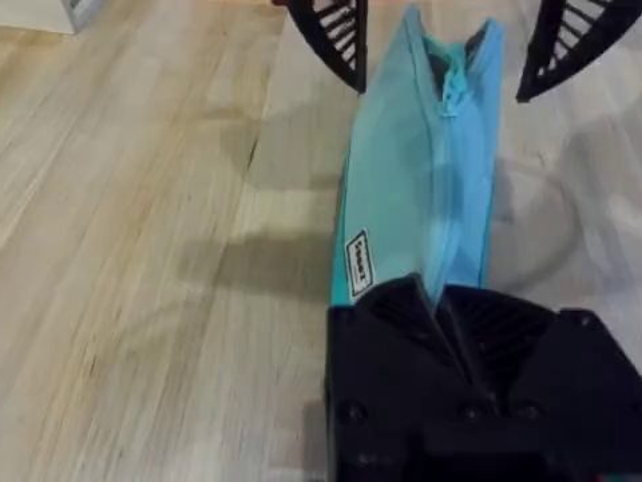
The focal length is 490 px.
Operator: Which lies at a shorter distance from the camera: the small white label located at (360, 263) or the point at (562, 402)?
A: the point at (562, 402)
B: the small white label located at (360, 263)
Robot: A
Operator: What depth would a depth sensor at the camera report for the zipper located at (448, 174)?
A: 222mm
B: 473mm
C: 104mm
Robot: A
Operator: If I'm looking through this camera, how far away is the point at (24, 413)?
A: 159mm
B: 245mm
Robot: B
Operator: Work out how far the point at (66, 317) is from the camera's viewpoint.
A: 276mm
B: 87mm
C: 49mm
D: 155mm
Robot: A
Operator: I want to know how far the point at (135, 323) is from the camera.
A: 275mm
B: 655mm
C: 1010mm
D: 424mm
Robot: A
